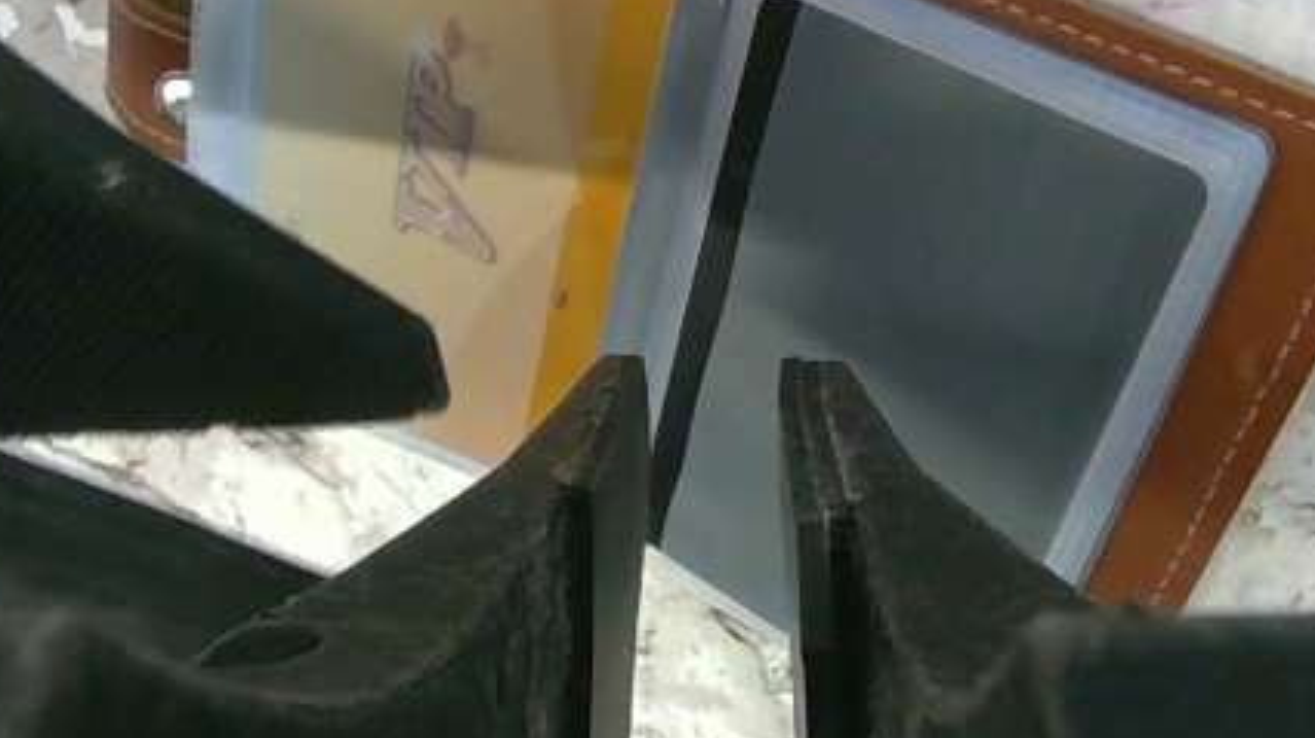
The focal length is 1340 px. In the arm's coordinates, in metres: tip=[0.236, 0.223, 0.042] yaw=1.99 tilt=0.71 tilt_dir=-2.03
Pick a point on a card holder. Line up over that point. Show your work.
Card holder: at (791, 140)
Where the gripper would land: (805, 312)
Offset right in the picture ≈ -0.002 m
Offset up in the picture ≈ 0.022 m
Picture right, in the arm's axes = (cos(yaw), sin(yaw)) = (cos(1.99), sin(1.99)) = (-0.407, 0.913)
Picture up, in the arm's axes = (-sin(yaw), cos(yaw)) = (-0.913, -0.407)
Move = offset right × picture right + offset up × picture up = -0.002 × (-0.407, 0.913) + 0.022 × (-0.913, -0.407) = (-0.019, -0.011) m
New position = tip + move = (0.236, 0.223) + (-0.019, -0.011) = (0.217, 0.212) m
Length of the move = √((-0.019)² + (-0.011)²) = 0.022 m
Already lined up (within 0.02 m)? 0.022 ≥ 0.02, so no
